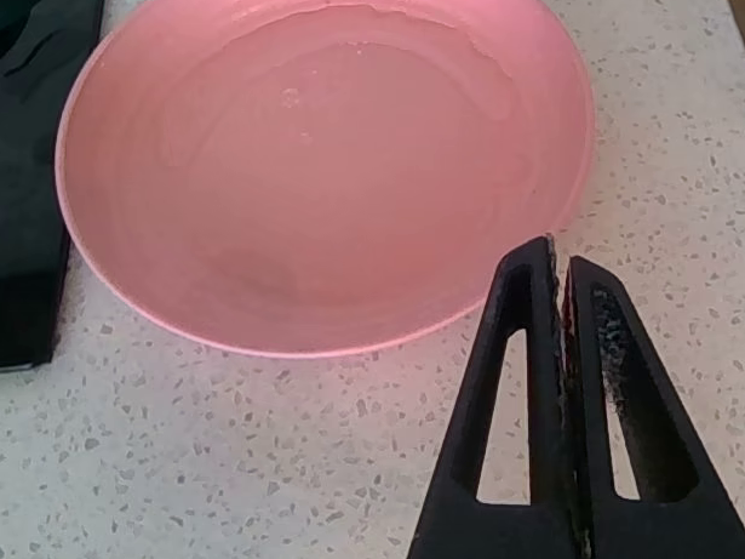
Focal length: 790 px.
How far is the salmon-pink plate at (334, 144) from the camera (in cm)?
29.8
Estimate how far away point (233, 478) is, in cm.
26.9
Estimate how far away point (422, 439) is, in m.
0.275
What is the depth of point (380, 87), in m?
0.346
